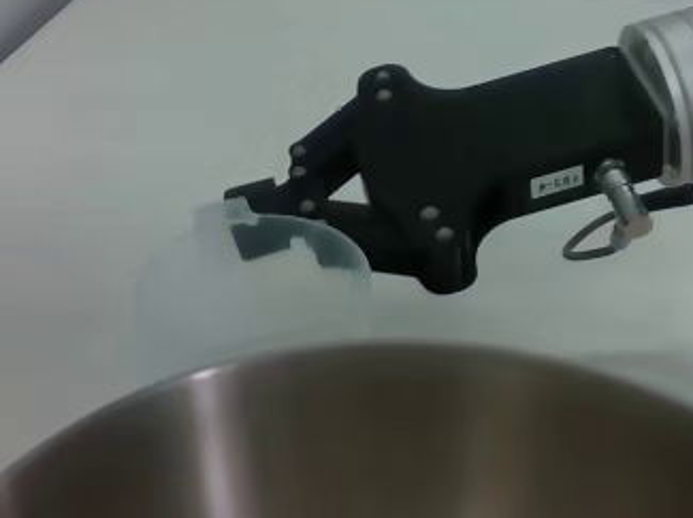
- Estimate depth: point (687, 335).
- 0.497 m.
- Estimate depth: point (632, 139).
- 0.394 m.
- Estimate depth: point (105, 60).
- 0.704 m.
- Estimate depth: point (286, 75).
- 0.687 m.
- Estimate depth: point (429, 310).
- 0.510 m.
